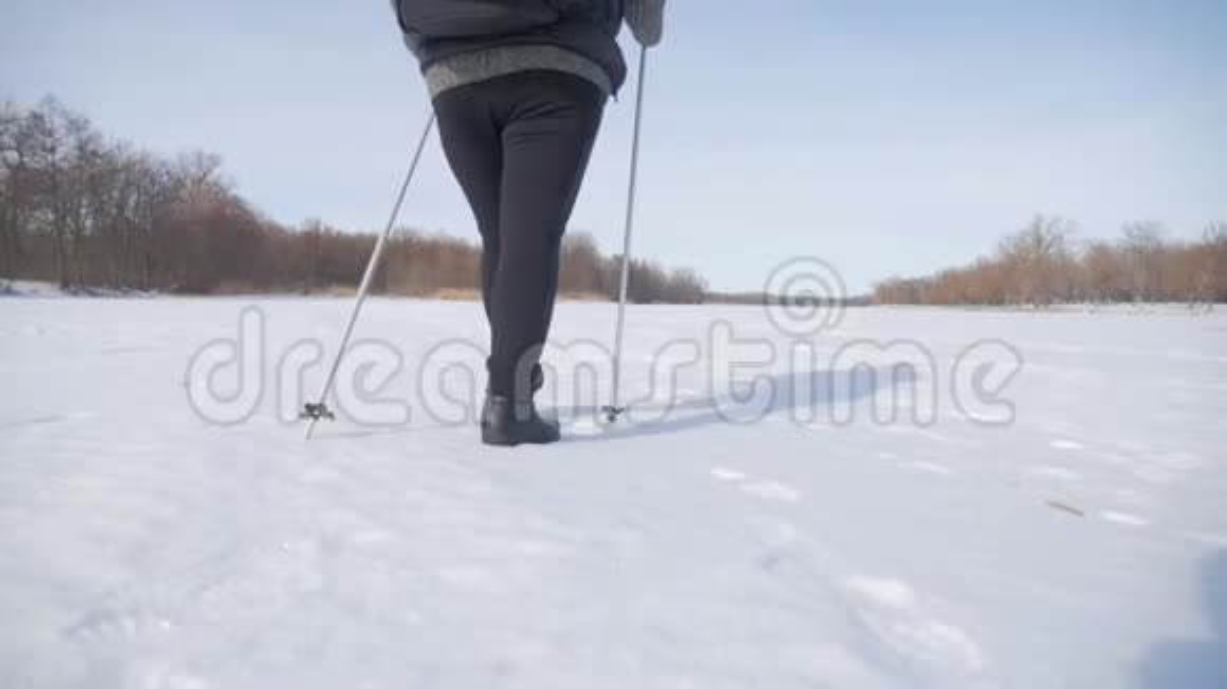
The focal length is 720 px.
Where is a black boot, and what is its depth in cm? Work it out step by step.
Pixel: (517, 423)
Endpoints: (483, 415), (561, 434)
Apparent size = √((561 − 483)² + (434 − 415)²) = 80 px
Real size ≈ 16.6 cm
Distance = focal length × real size / apparent size = 720 × 16.6 / 80 = 149.4 cm
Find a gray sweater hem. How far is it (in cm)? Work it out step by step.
Pixel: (510, 66)
Endpoints: (426, 70), (597, 64)
Apparent size = √((597 − 426)² + (70 − 64)²) = 171 px
Real size ≈ 35.9 cm
Distance = focal length × real size / apparent size = 720 × 35.9 / 171 = 151.2 cm
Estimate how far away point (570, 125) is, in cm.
152.6
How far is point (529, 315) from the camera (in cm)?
153.0
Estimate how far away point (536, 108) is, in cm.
151.8
